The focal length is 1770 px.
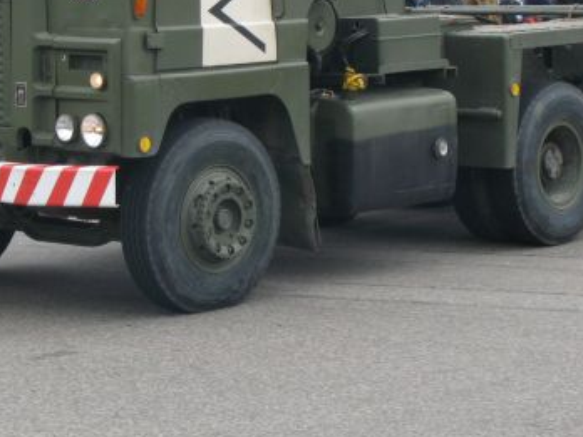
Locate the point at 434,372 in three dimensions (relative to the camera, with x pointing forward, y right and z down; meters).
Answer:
(7.49, 0.60, 0.64)

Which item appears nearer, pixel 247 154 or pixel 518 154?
pixel 247 154

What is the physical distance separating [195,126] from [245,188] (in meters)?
0.43

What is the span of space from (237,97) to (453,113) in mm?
1767

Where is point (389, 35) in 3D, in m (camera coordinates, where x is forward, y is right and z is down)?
(9.94, 0.55, -1.03)

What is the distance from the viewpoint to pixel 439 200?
34.0 feet

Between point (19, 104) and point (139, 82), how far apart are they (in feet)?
2.12

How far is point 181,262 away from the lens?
28.3 ft

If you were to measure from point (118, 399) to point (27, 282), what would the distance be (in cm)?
300

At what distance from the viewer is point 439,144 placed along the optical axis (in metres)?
10.2

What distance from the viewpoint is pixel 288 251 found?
10945 mm

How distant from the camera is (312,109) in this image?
31.6 ft

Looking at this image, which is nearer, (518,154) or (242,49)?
(242,49)

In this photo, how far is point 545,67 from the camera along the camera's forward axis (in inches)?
444

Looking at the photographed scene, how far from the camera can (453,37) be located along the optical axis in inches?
419

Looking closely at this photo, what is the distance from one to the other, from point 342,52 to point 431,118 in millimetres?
637

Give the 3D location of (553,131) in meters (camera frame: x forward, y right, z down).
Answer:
(11.14, 1.64, -0.55)

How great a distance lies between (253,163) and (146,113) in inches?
32.8

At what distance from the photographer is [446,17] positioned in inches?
438

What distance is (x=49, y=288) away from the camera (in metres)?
9.68

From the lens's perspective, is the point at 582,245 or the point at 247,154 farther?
the point at 582,245
